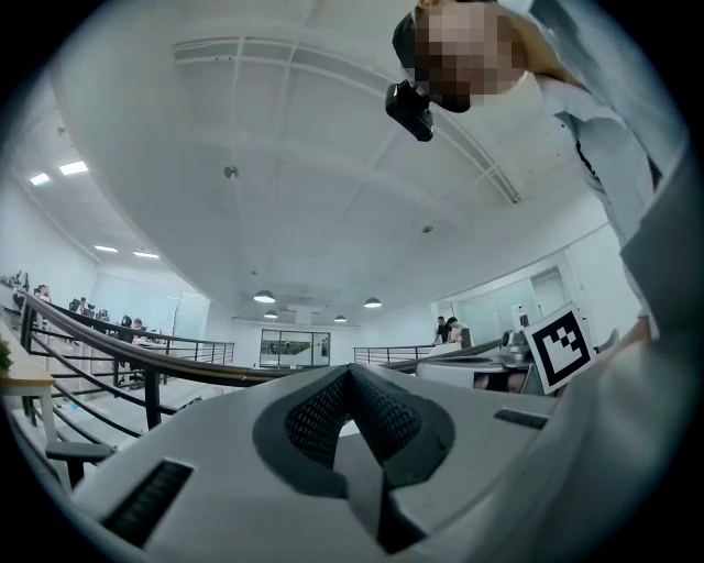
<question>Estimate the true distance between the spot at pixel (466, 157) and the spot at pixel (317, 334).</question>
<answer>747.6 centimetres</answer>
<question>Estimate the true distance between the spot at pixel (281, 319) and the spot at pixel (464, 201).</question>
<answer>730.1 centimetres</answer>
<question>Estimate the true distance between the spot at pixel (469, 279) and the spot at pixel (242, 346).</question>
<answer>836.3 centimetres</answer>
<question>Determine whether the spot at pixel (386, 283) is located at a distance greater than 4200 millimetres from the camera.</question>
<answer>yes</answer>
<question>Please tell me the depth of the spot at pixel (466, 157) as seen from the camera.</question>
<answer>196.2 centimetres</answer>
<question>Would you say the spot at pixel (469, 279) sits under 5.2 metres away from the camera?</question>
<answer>yes</answer>
